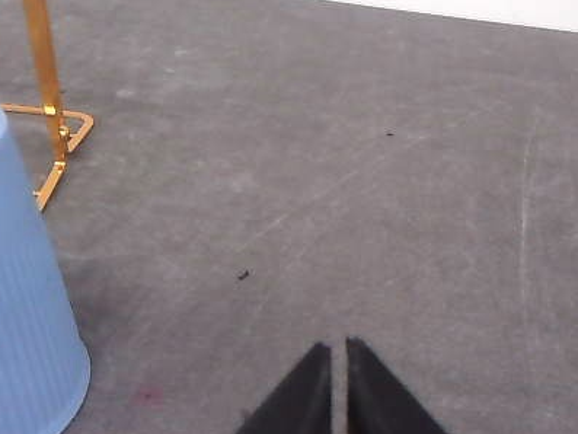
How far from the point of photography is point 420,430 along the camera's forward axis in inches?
3.46

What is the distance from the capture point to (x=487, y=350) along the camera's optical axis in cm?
28.5

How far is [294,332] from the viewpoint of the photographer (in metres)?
0.29

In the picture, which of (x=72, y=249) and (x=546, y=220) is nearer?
(x=72, y=249)

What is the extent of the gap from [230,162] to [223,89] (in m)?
0.10

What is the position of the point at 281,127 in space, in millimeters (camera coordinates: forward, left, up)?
(443, 5, 60)

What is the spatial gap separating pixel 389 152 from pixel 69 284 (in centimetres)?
21.7

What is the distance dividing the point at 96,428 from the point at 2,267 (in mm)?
76

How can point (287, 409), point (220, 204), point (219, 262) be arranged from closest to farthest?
point (287, 409) → point (219, 262) → point (220, 204)

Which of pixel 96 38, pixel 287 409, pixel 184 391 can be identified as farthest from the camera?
pixel 96 38

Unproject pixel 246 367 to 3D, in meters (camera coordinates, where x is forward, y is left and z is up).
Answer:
(0.269, 0.017, -0.061)

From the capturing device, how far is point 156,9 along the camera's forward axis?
614 millimetres

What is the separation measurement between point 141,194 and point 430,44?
35.1cm

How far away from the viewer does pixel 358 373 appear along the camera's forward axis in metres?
0.11

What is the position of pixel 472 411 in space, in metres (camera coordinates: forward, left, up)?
(0.257, -0.072, -0.077)

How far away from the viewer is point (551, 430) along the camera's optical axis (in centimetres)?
25.2

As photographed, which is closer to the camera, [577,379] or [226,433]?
[226,433]

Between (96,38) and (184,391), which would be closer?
(184,391)

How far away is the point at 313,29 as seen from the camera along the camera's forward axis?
23.88 inches

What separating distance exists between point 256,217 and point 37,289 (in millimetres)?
154

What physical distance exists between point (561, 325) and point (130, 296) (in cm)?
19.8

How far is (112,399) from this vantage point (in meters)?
0.25

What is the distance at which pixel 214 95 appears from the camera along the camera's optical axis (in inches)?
18.76
